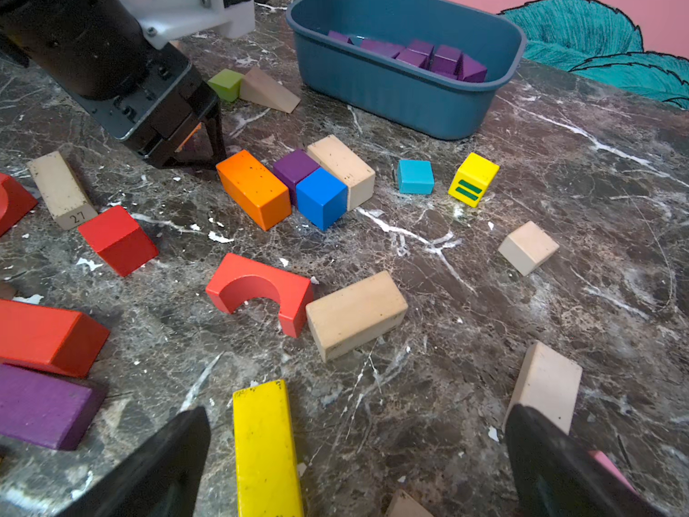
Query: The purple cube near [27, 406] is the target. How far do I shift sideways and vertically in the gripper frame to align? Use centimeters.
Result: 17.7 centimeters to the left, 5.5 centimeters down
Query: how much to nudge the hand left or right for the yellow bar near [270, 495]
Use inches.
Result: 1.6 inches to the left
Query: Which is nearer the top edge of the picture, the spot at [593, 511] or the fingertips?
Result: The fingertips
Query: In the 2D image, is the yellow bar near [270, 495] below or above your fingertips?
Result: Below
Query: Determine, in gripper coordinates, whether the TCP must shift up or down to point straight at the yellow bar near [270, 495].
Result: Down
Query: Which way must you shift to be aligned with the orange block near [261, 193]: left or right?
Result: Left
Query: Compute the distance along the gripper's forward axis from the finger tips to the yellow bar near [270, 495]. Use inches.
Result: Roughly 0.9 inches
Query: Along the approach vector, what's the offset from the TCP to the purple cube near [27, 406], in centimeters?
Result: Roughly 4.9 centimeters
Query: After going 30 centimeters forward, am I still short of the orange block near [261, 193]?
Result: No
